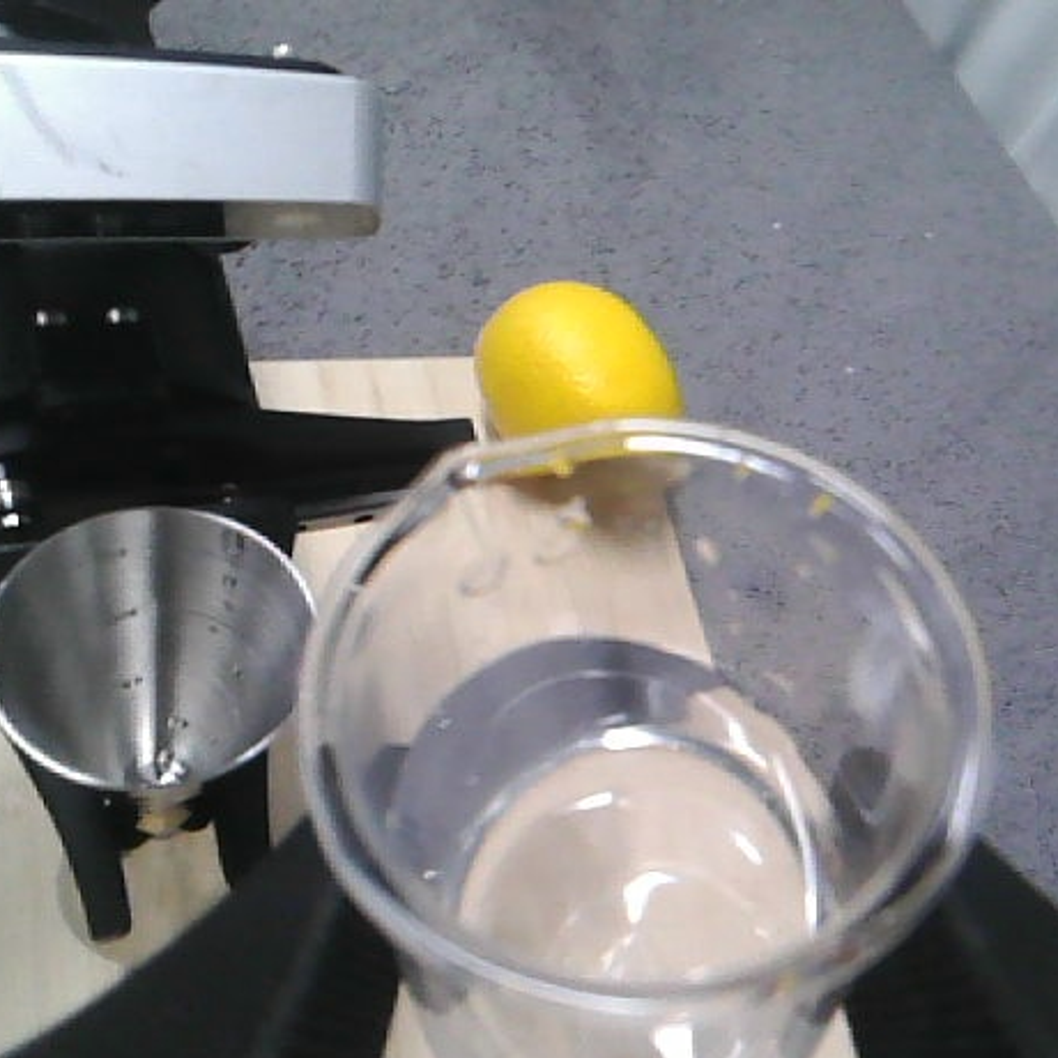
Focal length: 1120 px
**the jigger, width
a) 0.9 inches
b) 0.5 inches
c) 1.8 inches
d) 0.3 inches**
c

